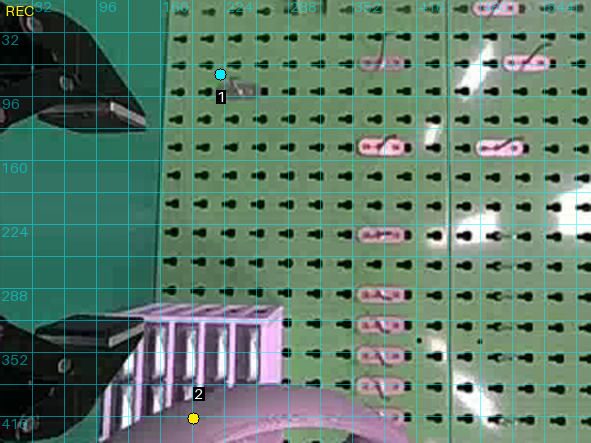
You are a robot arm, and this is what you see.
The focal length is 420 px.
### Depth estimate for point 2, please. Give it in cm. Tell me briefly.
In camera coordinates, point 2 has a depth of 19.1 centimeters.

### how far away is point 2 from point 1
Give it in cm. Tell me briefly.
Straight-line distance, point 1 to point 2: 66.4 centimeters.

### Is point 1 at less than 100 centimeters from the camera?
yes

